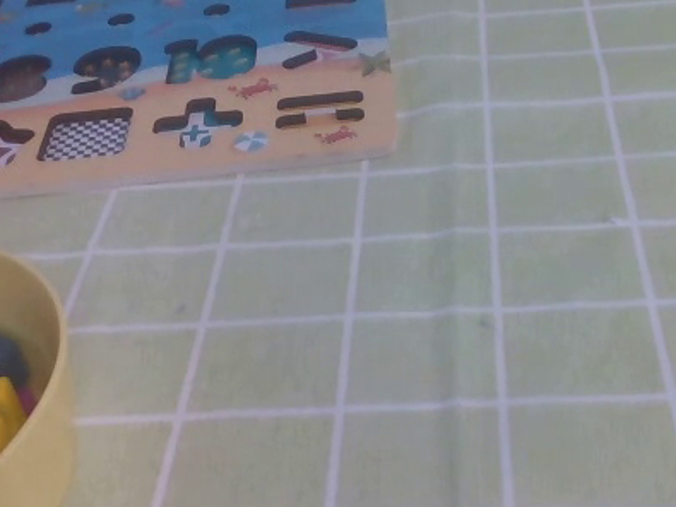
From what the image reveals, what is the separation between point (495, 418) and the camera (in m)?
0.30

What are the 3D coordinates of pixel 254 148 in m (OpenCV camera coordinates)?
(-0.034, -0.043, 0.424)

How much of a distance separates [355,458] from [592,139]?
17.2 centimetres

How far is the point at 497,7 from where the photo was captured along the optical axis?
0.49 m

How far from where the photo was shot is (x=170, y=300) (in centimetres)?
36.4

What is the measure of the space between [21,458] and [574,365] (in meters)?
0.16

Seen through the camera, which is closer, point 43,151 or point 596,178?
point 596,178

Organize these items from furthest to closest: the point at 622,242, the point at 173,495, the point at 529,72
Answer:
the point at 529,72 > the point at 622,242 > the point at 173,495

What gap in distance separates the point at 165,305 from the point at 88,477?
0.245 feet

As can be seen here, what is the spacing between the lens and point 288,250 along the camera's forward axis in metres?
0.38

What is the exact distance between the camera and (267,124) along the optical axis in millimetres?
436

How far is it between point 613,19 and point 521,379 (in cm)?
22.4

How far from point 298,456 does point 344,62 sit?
21.8 cm

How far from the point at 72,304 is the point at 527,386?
16.5 cm

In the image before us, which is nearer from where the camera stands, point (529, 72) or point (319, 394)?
point (319, 394)

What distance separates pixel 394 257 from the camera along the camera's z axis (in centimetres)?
36.3

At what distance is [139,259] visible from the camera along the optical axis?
15.19 inches

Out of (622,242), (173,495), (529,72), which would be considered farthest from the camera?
(529,72)

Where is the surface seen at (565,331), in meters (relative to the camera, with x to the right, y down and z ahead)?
(0.071, 0.024, 0.319)

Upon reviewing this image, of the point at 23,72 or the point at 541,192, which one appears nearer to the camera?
the point at 541,192

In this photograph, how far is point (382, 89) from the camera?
444 millimetres

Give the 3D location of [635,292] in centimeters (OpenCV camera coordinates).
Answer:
(9.6, 1.2, 32.8)

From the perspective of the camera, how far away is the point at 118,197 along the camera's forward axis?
0.42 meters
